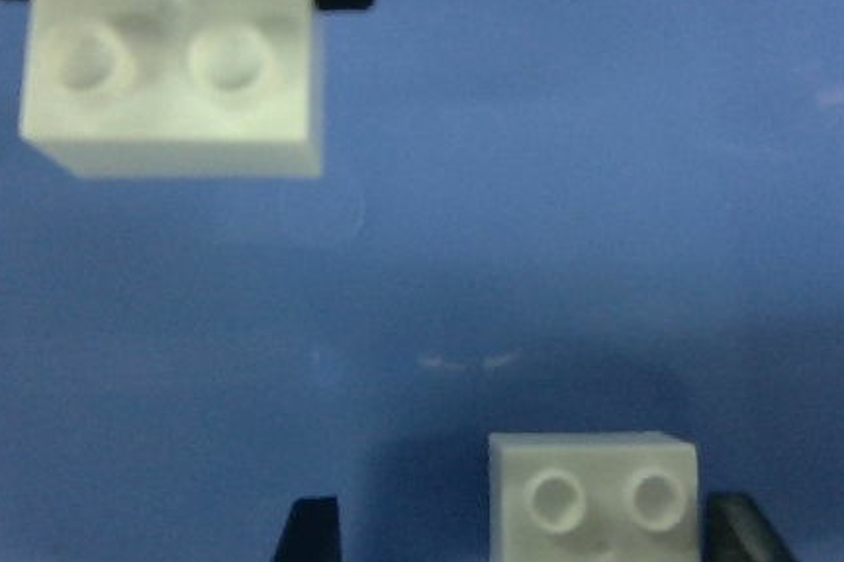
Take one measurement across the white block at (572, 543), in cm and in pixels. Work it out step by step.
True size ≈ 3.2 cm
Edges: (493, 545), (698, 542)
Size in pixels = √((698 - 493)² + (545 - 542)²) = 205 px
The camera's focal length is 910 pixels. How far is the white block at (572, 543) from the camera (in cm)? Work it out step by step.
Depth = focal length × true size / size in pixels = 910 × 3.2 / 205 = 14.2 cm
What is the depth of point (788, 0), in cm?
17.9
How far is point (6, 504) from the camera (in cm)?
15.5
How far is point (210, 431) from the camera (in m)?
0.16
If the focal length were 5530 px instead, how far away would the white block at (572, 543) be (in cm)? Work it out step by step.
Depth = focal length × true size / size in pixels = 5530 × 3.2 / 205 = 86.3 cm
